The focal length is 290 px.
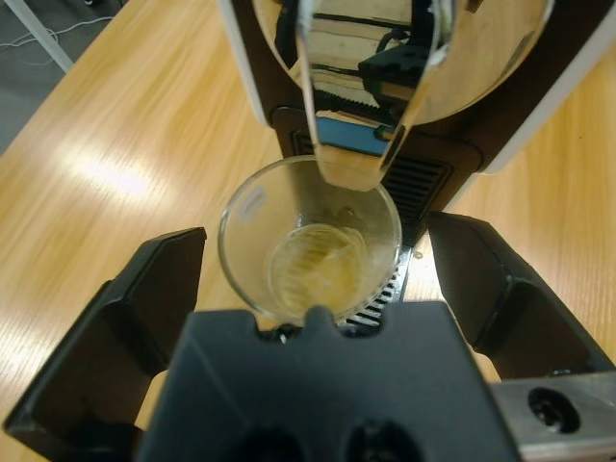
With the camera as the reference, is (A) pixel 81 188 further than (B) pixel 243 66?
Yes

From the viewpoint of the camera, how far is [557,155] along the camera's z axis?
0.779 ft

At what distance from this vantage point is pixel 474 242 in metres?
0.09

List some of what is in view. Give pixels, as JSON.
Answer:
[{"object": "small clear glass tumbler", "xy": [252, 222]}, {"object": "little pale amber coffee", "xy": [318, 269]}]

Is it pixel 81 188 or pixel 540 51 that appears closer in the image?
pixel 540 51

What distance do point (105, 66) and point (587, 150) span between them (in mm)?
485

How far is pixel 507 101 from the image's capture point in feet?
0.27

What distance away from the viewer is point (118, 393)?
7.1 cm

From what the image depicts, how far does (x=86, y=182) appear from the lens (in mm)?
260

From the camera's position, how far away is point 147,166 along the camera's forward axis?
26.1cm

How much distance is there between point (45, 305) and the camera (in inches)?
8.73

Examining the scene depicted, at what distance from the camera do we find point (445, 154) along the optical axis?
0.348 ft

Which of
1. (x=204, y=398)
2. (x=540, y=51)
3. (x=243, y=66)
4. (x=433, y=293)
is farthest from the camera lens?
(x=433, y=293)

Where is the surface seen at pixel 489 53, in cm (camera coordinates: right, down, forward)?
(3.9, -4.4, 6.3)

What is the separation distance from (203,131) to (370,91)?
25.2 centimetres

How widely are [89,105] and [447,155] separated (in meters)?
0.36

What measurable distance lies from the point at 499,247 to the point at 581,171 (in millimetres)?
233

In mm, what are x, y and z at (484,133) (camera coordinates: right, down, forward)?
(55, -38, 93)
